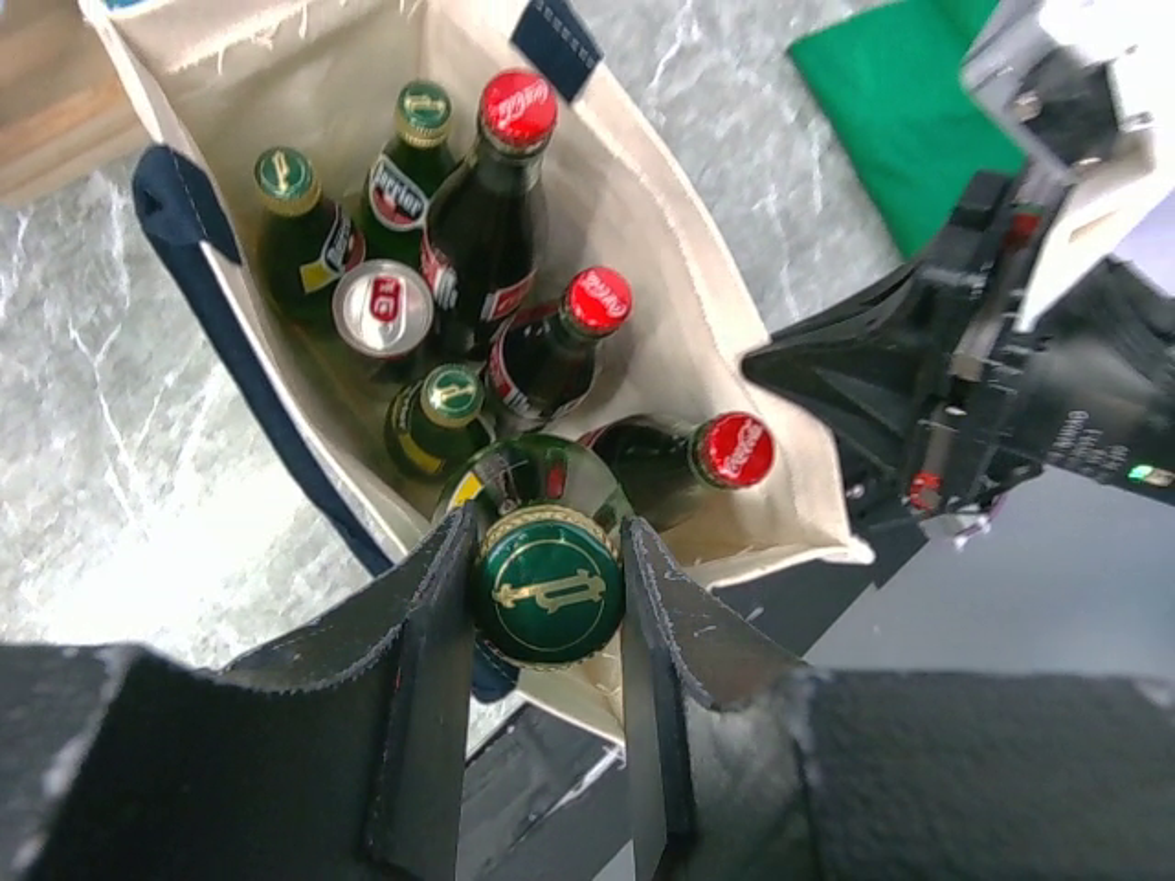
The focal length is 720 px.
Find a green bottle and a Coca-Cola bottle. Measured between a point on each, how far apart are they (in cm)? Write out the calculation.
Green bottle: pixel (313, 243), depth ≈ 37.1 cm
Coca-Cola bottle: pixel (540, 368), depth ≈ 35.6 cm
Difference across the image ≈ 13.6 cm
Depth difference = 37.1 - 35.6 = 1.5 cm
Distance = √(difference across the image² + depth difference²) = √(13.6² + 1.5²) = 13.7 cm
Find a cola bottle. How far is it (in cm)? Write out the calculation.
Pixel: (487, 215)
Opposite edges: (431, 204), (544, 225)
Apparent size = √((544 - 431)² + (225 - 204)²) = 115 px
True size ≈ 5.3 cm
Distance from the camera = focal length × true size / apparent size = 720 × 5.3 / 115 = 33.2 cm
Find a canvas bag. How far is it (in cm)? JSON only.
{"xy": [226, 78], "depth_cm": 29.5}
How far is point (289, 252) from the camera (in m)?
0.375
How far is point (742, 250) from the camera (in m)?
0.590
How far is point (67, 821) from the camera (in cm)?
2.9
